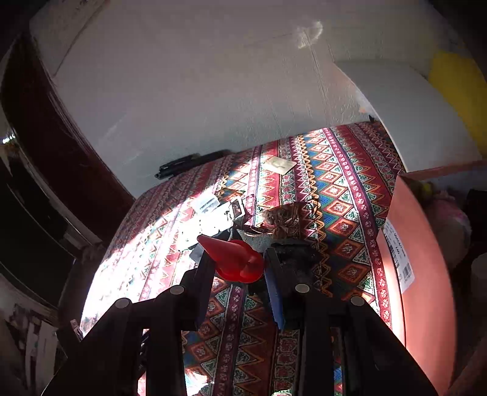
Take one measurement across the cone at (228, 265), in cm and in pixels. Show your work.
Actual span ≈ 2.5 cm
Edges: (226, 280), (232, 240)
Span in pixels = √((232 - 226)² + (280 - 240)²) = 40 px
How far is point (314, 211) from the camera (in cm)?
31.0
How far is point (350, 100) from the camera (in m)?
0.471
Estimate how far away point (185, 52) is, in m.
0.421
